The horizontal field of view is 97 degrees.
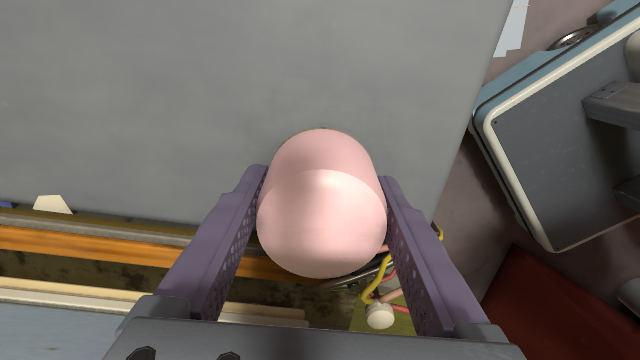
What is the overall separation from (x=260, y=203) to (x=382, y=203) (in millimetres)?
51

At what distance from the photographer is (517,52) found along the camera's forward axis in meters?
0.862

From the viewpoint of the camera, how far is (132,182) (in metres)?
0.210

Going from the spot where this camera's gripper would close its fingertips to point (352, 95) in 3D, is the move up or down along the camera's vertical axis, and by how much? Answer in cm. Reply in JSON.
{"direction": "up", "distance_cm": 5.6}

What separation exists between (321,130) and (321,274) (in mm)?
74

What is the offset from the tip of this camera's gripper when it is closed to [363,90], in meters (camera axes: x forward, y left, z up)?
(0.013, -0.027, 0.058)

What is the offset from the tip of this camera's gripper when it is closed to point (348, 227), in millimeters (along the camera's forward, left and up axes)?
(-49, -11, -18)

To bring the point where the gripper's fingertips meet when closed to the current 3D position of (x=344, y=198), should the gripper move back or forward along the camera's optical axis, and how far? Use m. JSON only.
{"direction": "back", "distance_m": 0.054}

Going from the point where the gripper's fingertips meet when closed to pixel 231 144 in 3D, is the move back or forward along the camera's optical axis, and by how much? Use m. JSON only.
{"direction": "forward", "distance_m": 0.029}

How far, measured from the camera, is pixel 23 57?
6.88 inches

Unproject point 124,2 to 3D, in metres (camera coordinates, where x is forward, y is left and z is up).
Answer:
(0.162, 0.110, 0.100)

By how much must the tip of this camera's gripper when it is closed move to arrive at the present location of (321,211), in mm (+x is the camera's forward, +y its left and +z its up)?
(-52, 0, -11)

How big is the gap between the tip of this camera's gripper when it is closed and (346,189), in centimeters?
5.6

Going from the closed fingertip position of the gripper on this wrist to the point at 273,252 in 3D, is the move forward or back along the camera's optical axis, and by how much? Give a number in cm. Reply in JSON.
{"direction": "back", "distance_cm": 4.1}

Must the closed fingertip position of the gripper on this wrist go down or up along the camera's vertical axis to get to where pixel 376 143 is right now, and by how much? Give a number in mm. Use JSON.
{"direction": "up", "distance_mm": 27}

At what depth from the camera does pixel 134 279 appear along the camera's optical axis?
0.821ft

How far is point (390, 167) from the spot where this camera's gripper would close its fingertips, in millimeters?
61

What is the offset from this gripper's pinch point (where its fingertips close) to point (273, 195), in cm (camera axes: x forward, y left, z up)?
(-5.1, 2.0, -0.5)

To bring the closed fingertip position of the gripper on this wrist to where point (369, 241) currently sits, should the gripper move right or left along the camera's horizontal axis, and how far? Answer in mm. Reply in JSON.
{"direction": "right", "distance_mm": 20}

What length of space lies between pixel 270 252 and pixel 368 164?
61 mm
